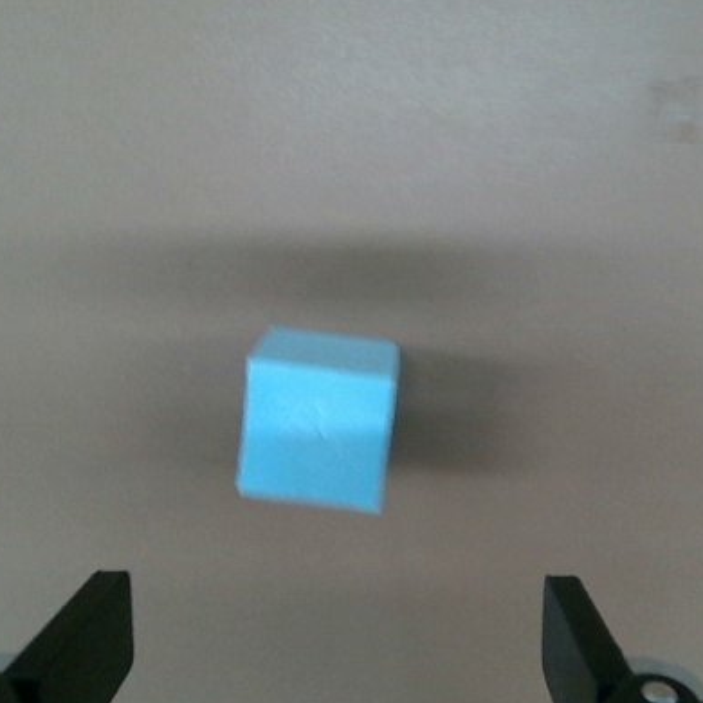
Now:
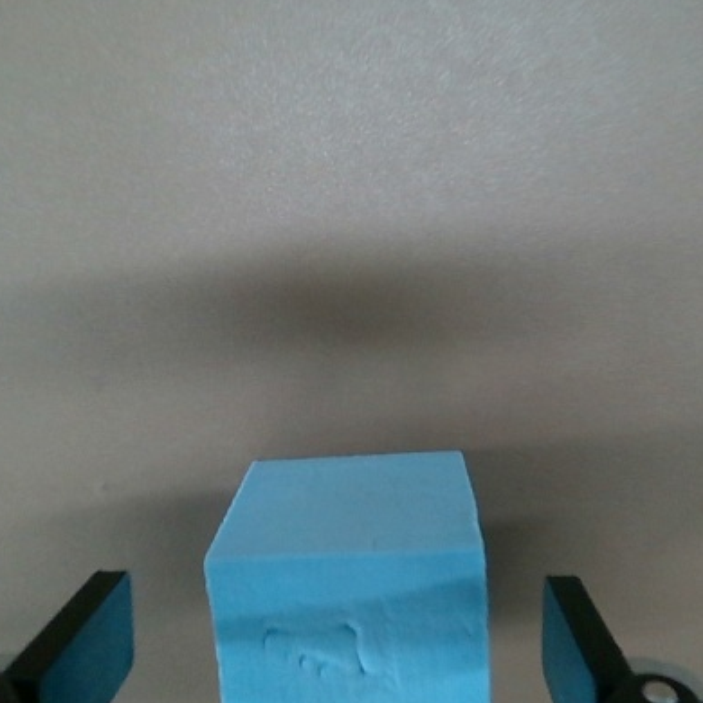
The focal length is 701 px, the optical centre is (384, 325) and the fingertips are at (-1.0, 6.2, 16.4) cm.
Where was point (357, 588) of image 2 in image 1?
[323, 390]
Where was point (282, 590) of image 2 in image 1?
[290, 378]
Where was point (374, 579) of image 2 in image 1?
[332, 386]
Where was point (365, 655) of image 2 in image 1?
[323, 427]
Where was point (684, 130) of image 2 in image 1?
[563, 179]
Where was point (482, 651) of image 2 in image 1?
[384, 437]
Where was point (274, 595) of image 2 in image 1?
[286, 380]
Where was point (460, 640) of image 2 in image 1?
[373, 429]
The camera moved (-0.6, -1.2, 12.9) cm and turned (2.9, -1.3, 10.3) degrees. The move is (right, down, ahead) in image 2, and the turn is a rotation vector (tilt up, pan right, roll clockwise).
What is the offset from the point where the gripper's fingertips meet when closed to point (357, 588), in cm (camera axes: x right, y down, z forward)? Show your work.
Same point in image 1: (323, 390)
Lens distortion: small
Corrected for the turn = (323, 390) rotated by (-2.9, 1.3, -10.3) degrees = (354, 434)
Parallax in y = 434 − 588 = -154 px
Pixels from centre = 434 − 325 = 109 px
Depth = (focal length × move down − pixels from centre × move ahead) / parallax = (701 × (-1.2) − 109 × 12.9) / (-154) = (-841.2 − 1406.1) / (-154) = -2247.3 / (-154) = 14.6 cm
Right of the camera = (x − centre x) × depth / focal length = (357 − 384) × 14.6 / 701 = -0.6 cm
Down from the camera = (y − centre y) × depth / focal length = (588 − 325) × 14.6 / 701 = 5.5 cm
Offset = (right, down, depth) − fingertips = (-0.6, 5.5, 14.6) − (-1.0, 6.2, 16.4) = (0.4, -0.7, -1.8) cm
Between the fingers? yes
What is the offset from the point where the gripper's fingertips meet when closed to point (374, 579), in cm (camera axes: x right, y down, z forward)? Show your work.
Same point in image 1: (332, 386)
Lens distortion: small
Corrected for the turn = (332, 386) rotated by (-2.9, 1.3, -10.3) degrees = (363, 429)
Parallax in y = 429 − 579 = -150 px
Pixels from centre = 429 − 325 = 104 px
Depth = (focal length × move down − pixels from centre × move ahead) / parallax = (701 × (-1.2) − 104 × 12.9) / (-150) = (-841.2 − 1341.6) / (-150) = -2182.8 / (-150) = 14.6 cm
Right of the camera = (x − centre x) × depth / focal length = (374 − 384) × 14.6 / 701 = -0.2 cm
Down from the camera = (y − centre y) × depth / focal length = (579 − 325) × 14.6 / 701 = 5.3 cm
Offset = (right, down, depth) − fingertips = (-0.2, 5.3, 14.6) − (-1.0, 6.2, 16.4) = (0.8, -0.9, -1.8) cm
Between the fingers? maybe
